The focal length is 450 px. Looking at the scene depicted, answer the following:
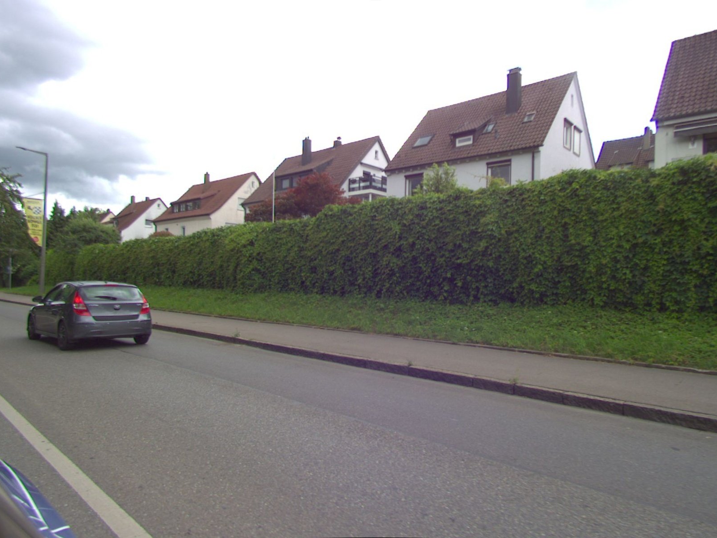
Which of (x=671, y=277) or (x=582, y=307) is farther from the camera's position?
(x=582, y=307)

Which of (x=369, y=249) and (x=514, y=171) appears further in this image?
(x=514, y=171)

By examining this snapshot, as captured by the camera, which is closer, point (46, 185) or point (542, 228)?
point (542, 228)

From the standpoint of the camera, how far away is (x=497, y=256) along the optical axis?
11254 mm

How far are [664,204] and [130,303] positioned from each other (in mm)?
11099

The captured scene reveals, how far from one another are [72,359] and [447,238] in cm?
896

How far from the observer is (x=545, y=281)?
10.4 m

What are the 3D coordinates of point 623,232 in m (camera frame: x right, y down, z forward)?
(5.67, -0.75, 9.30)

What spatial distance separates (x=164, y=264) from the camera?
2532cm

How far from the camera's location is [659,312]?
28.5 ft

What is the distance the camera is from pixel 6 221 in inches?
2113

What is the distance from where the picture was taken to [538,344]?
8.62 metres

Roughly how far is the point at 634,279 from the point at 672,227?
1.22 metres

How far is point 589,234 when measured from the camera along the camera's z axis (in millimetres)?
9764

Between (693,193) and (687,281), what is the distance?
1.73 metres

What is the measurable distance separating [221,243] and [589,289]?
16.3 metres

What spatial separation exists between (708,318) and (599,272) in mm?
2110

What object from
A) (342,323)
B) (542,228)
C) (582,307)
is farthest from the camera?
(342,323)

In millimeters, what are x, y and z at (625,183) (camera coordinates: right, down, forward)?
(5793, -1800, 9454)

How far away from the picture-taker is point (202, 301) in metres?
19.7

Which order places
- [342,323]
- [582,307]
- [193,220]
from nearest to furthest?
[582,307], [342,323], [193,220]

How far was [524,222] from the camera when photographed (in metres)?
10.8

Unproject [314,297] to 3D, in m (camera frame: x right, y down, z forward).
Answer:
(-1.54, 0.96, 15.96)
